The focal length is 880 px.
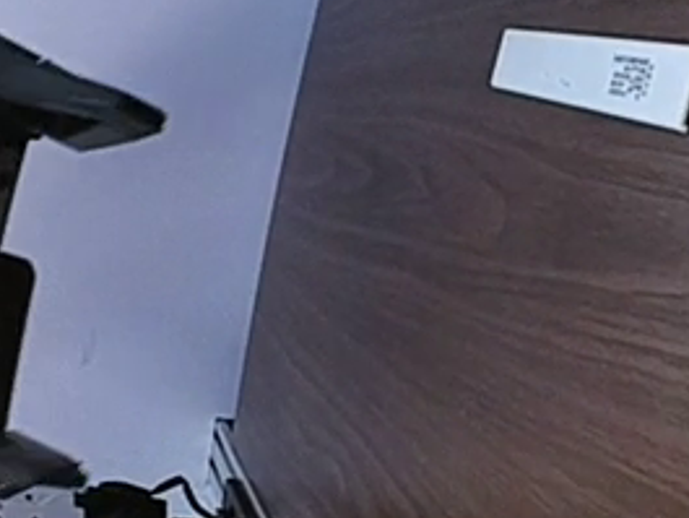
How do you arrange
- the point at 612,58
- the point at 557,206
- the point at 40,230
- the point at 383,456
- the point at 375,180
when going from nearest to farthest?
1. the point at 612,58
2. the point at 557,206
3. the point at 383,456
4. the point at 375,180
5. the point at 40,230

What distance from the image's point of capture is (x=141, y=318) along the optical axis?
0.839 metres

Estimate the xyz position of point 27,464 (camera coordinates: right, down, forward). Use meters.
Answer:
(-0.072, 0.047, 0.189)

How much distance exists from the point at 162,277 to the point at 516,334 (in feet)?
1.779

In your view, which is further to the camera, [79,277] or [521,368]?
[79,277]

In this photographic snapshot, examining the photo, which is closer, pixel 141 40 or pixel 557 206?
pixel 557 206

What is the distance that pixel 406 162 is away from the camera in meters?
0.501

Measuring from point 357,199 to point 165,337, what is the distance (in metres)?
0.347

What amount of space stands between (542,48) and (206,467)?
0.645m

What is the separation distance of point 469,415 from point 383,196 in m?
0.180

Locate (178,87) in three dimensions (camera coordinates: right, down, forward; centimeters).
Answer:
(-15.9, -15.8, 81.6)

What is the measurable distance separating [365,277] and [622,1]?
0.871 ft

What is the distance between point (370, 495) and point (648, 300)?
9.86 inches

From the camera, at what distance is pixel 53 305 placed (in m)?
0.812

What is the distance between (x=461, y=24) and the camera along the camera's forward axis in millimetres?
461

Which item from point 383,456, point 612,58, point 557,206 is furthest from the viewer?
point 383,456

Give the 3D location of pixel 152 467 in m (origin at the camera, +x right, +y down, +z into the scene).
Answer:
(-0.196, 0.208, 0.863)

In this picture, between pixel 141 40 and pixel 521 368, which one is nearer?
pixel 521 368

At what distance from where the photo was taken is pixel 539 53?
37.0 centimetres

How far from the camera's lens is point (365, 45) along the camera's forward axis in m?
0.621

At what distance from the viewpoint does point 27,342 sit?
0.809m

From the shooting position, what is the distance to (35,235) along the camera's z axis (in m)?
0.794

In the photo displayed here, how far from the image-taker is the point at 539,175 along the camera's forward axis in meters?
0.358
